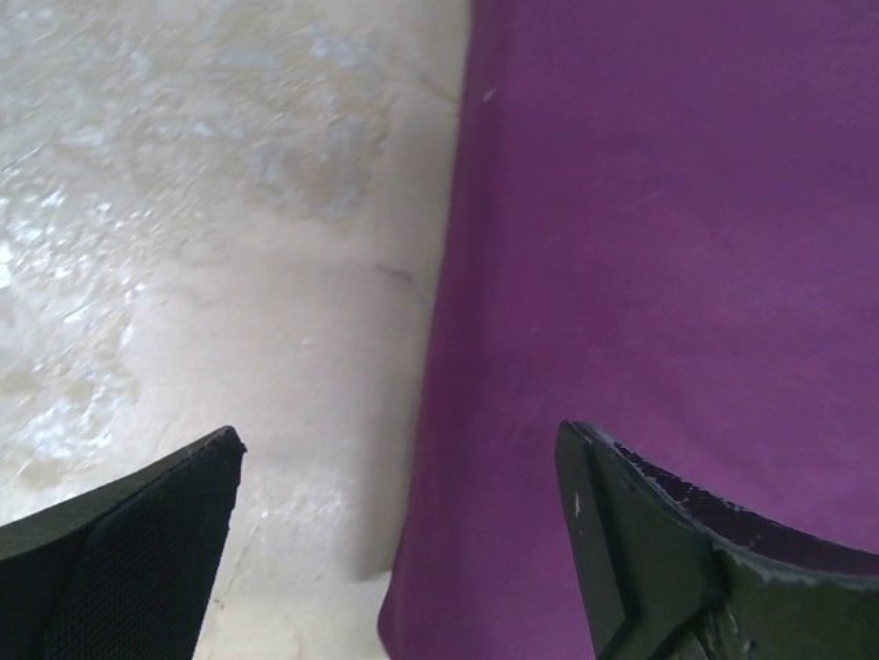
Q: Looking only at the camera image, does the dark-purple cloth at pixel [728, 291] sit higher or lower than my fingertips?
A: higher
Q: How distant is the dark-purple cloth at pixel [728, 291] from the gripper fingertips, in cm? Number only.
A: 20.7
